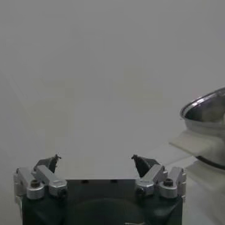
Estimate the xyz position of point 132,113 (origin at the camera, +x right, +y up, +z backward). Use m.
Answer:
(0.064, -0.003, -0.669)

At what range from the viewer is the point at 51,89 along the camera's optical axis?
60.6 cm

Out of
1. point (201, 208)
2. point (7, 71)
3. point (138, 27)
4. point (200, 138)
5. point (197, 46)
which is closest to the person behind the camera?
point (200, 138)

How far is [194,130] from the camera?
13.87 inches

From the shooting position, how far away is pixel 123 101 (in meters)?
0.658

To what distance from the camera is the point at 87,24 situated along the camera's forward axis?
0.603 meters

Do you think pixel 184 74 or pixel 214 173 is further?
pixel 184 74

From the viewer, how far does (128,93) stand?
2.157 ft

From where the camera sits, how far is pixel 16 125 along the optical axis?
0.597 meters

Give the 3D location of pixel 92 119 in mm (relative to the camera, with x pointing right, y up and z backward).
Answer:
(-67, -22, -644)

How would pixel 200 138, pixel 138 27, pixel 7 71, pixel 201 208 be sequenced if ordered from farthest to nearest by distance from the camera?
1. pixel 138 27
2. pixel 7 71
3. pixel 201 208
4. pixel 200 138

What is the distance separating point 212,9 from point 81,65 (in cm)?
44.8

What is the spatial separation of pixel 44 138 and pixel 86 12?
0.409 metres

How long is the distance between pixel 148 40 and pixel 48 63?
0.320m

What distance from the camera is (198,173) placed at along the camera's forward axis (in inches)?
14.10

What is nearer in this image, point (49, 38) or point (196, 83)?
point (49, 38)

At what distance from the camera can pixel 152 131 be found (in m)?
0.691

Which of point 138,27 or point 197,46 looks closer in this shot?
point 138,27

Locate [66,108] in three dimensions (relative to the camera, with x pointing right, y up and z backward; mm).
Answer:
(-147, 13, -623)

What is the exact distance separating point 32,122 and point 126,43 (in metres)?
0.382

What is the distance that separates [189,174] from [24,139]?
47.8 centimetres

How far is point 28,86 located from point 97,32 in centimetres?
26.7

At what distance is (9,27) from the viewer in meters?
0.557
